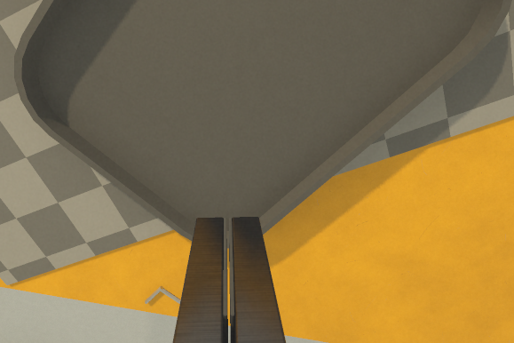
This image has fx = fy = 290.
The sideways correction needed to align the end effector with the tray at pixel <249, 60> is 1.5 centimetres to the right.
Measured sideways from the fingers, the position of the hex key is 5.9 centimetres to the left.
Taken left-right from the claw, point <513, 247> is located 23.1 centimetres to the right.
